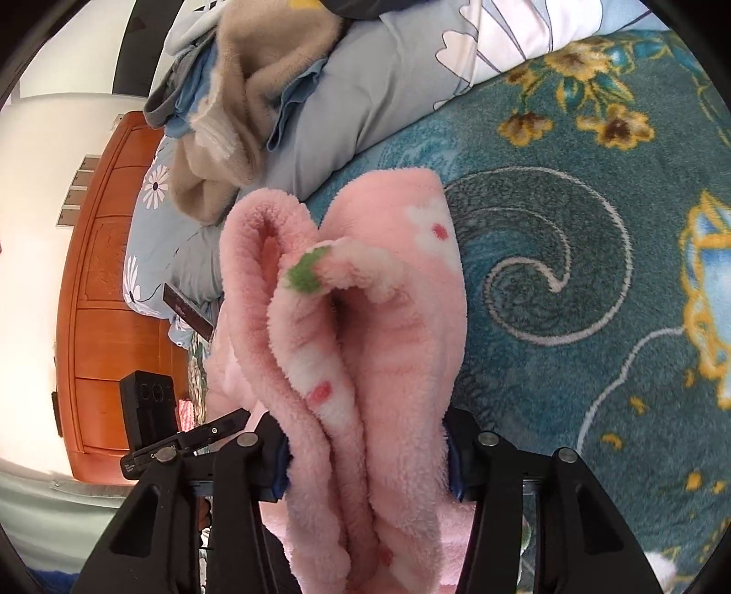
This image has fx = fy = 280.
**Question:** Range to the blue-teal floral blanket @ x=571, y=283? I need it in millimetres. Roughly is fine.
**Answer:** 94 millimetres.

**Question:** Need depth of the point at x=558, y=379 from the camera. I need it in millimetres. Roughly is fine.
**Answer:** 96 millimetres.

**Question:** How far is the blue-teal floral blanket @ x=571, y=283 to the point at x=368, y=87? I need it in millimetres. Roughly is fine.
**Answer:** 178 millimetres.

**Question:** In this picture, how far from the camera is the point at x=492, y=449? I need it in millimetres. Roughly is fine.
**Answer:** 70 millimetres.

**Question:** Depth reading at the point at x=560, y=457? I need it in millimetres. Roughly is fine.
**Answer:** 61 millimetres.

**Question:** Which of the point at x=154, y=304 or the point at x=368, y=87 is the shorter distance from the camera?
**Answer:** The point at x=368, y=87.

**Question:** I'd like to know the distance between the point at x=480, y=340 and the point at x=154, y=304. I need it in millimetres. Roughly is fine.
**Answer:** 837 millimetres.

